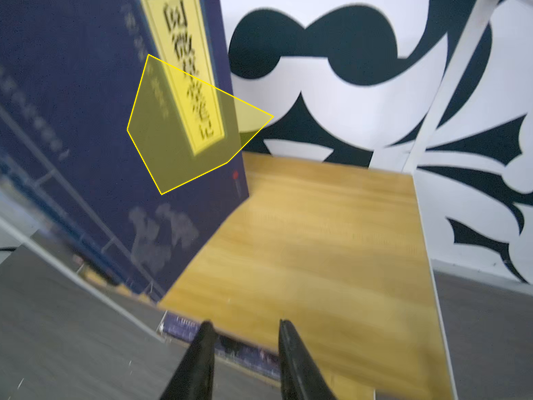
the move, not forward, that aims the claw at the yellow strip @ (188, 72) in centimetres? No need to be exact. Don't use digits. left: four centimetres, up: nine centimetres
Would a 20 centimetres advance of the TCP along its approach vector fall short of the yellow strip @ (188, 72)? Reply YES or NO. NO
